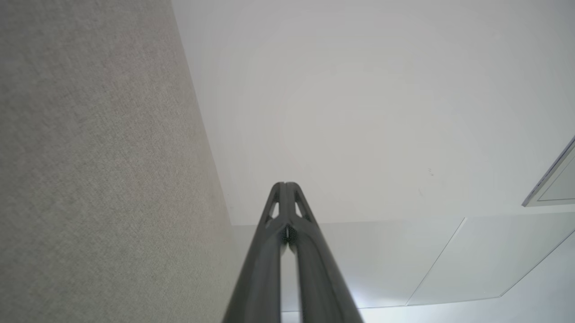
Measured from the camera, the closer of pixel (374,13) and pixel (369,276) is pixel (374,13).
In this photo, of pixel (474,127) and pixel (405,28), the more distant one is pixel (474,127).
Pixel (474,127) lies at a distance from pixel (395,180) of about 24.7 cm.
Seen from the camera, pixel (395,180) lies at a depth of 68.3 cm.
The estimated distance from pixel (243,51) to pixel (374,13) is 29.5 cm.
